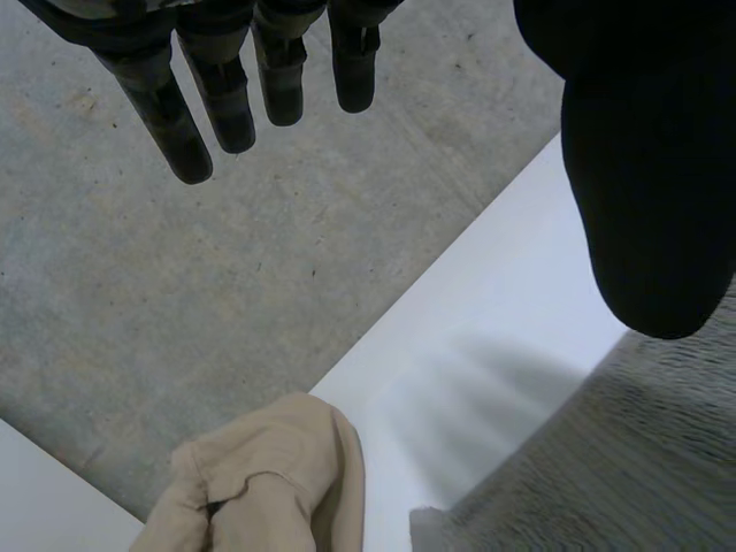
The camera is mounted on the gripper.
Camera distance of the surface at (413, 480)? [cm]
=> 25.9 cm
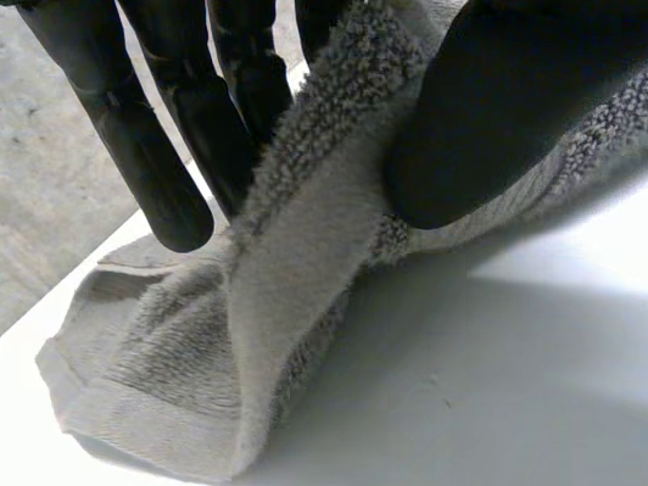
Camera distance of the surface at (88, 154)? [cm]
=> 58.8 cm
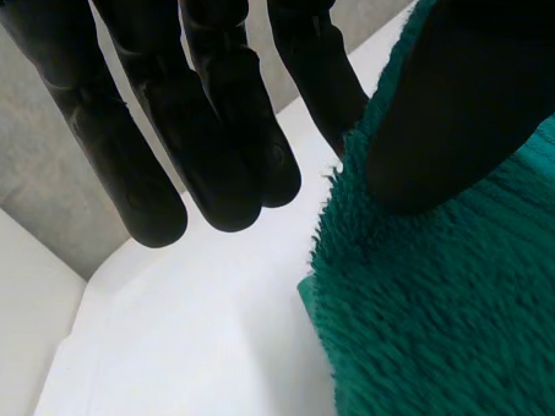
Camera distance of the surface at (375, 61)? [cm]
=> 52.8 cm
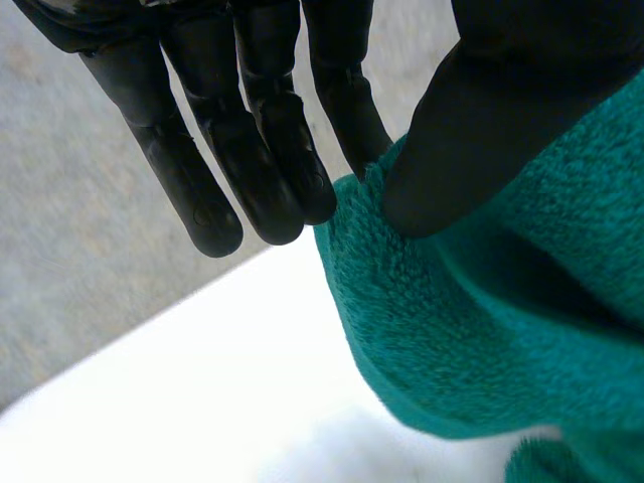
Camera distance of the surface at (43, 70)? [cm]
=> 53.3 cm
